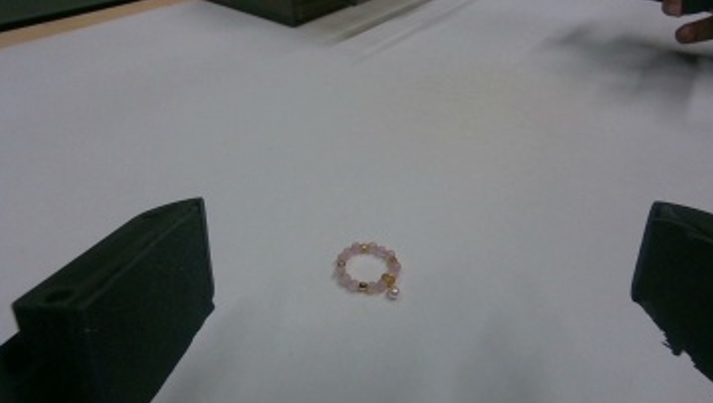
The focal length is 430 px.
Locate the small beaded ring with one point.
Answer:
[368, 268]

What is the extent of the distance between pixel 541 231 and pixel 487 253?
1.32 inches

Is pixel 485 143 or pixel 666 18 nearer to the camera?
pixel 485 143

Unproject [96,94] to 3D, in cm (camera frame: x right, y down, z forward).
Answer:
(-17.4, -7.2, 29.8)

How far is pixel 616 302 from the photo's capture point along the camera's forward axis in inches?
6.91

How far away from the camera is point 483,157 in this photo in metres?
0.253

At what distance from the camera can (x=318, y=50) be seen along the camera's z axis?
36.6 centimetres

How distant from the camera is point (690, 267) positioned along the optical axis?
72 millimetres

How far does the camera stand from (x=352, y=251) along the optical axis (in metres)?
0.194

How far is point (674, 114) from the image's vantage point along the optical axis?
299mm

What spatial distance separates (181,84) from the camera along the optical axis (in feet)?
1.028

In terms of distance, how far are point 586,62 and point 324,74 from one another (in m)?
0.229

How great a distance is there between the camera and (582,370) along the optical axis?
0.153 metres

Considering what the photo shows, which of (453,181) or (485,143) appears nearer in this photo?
(453,181)

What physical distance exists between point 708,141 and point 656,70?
114 millimetres

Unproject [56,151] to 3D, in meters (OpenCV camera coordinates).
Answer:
(-0.167, -0.028, 0.249)

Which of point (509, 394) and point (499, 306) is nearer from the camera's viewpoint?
point (509, 394)

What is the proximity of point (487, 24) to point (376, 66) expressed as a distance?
15.8 cm
